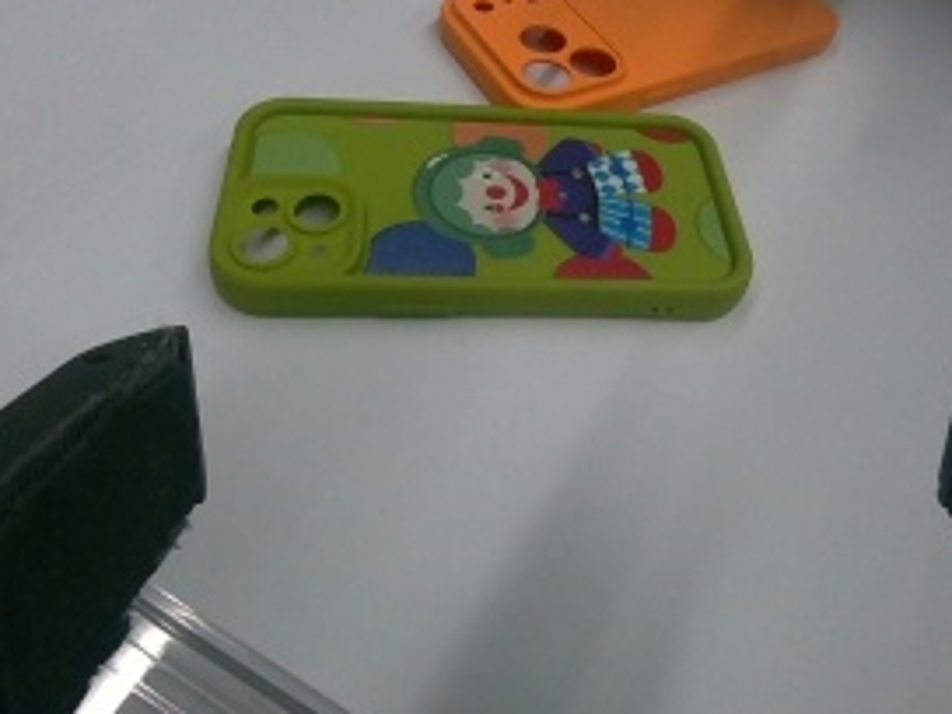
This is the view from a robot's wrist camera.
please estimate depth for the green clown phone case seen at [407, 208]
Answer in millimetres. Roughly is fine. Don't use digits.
Two hundred ten millimetres.
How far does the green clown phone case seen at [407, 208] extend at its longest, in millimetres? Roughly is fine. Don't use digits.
One hundred forty-five millimetres.
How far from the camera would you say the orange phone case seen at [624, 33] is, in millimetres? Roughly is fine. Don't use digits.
Two hundred seventy-two millimetres.
